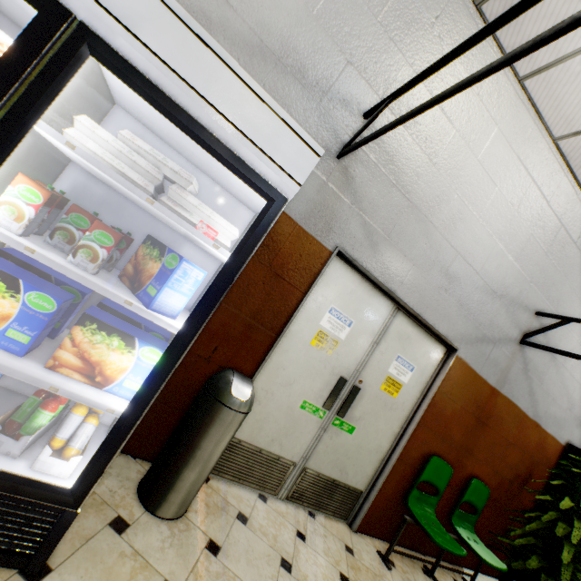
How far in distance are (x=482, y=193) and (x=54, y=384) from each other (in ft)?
12.9

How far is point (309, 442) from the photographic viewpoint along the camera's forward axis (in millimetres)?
2875

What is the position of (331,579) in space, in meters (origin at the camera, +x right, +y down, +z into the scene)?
(0.32, 2.26, 2.27)

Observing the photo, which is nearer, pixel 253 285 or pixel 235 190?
pixel 235 190

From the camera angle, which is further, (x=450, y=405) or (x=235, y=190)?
(x=450, y=405)

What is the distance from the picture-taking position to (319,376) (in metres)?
2.81

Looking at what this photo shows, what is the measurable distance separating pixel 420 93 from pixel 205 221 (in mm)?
2520

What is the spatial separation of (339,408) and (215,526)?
1445 millimetres

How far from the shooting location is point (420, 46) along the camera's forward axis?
8.67ft

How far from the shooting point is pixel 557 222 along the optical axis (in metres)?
3.71

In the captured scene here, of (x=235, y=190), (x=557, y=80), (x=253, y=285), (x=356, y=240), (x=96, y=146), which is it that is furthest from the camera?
(x=557, y=80)

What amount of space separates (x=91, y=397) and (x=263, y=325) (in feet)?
4.42

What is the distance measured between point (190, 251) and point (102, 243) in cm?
65

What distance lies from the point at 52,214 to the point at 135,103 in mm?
697

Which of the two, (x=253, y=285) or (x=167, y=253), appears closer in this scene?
(x=167, y=253)

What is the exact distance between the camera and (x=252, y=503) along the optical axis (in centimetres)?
255

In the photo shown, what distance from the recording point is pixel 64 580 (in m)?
1.29

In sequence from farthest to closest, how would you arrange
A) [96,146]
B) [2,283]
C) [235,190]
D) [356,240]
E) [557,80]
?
[557,80]
[356,240]
[235,190]
[96,146]
[2,283]

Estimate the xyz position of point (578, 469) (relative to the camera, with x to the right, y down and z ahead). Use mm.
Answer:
(3622, 2253, 3650)

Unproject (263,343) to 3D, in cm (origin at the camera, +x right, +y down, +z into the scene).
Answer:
(-23, 45, 247)

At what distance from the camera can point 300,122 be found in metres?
2.33

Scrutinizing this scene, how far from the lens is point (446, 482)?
3432mm

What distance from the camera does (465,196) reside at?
308cm
